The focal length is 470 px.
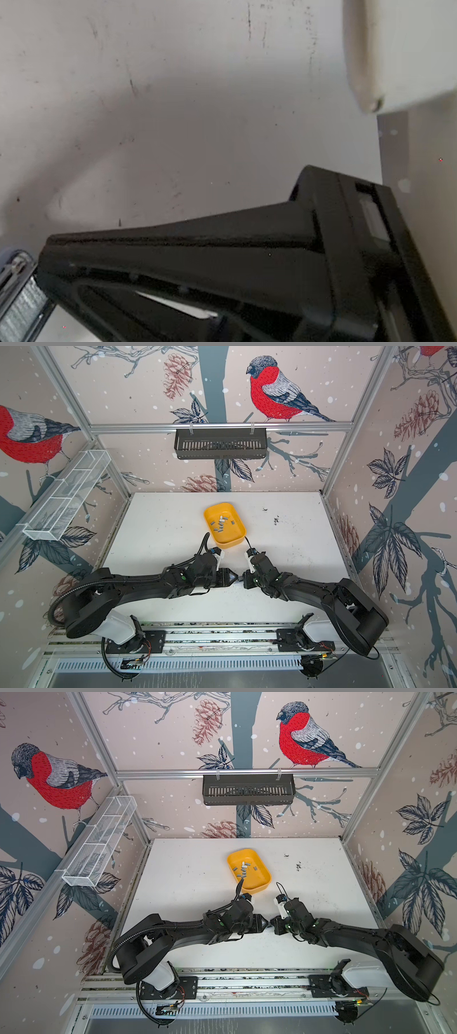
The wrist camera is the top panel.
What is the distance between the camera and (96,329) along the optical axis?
0.475ft

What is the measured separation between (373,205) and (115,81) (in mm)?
108

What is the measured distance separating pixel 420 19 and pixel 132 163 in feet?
0.459

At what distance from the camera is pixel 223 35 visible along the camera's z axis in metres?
0.292

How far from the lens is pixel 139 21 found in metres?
0.223

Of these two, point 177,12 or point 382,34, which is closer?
point 382,34

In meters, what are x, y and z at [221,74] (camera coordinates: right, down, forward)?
(-0.007, -0.051, 0.287)

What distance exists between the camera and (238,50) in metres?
0.308

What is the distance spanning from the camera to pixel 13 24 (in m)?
0.158

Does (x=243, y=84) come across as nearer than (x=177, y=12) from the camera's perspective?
No

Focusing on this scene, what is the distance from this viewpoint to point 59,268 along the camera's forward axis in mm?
136

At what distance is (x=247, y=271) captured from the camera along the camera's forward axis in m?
0.130

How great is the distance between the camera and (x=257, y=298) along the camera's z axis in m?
0.123

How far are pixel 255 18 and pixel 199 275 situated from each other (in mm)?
232

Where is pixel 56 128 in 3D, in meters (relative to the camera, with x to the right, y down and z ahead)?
(-0.065, -0.016, 0.172)

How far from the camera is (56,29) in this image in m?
0.176

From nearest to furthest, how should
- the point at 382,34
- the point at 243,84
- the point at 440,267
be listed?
the point at 382,34 < the point at 440,267 < the point at 243,84

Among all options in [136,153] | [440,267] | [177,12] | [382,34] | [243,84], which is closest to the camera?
[382,34]

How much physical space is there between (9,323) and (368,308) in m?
0.098

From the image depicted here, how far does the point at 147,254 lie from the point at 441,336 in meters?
0.070

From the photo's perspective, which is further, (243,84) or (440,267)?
(243,84)

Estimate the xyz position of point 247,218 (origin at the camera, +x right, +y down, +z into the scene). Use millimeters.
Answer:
(4, 13, 149)

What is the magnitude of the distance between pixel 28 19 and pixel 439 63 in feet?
0.427
